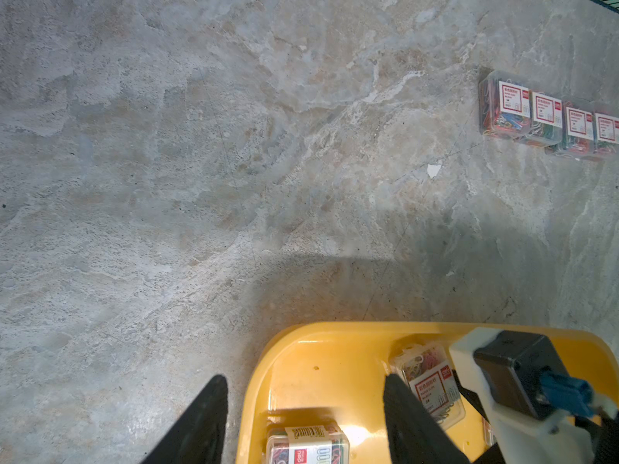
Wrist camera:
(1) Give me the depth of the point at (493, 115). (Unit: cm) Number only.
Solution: 31.6
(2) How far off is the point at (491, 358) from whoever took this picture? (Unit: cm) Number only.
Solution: 14.1
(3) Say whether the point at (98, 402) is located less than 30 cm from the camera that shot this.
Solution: Yep.
